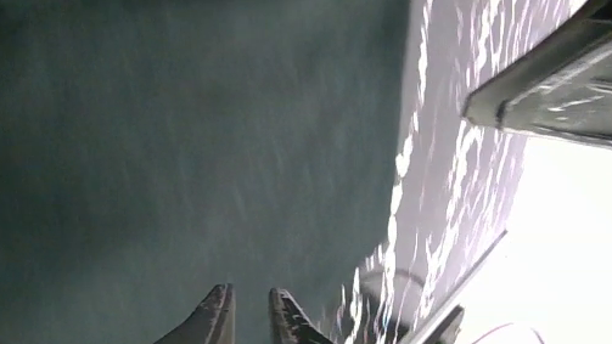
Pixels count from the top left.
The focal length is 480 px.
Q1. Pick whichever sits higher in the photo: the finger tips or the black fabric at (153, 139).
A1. The black fabric at (153, 139).

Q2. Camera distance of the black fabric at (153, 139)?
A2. 6.9in.

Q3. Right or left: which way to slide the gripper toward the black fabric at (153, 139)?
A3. Left.

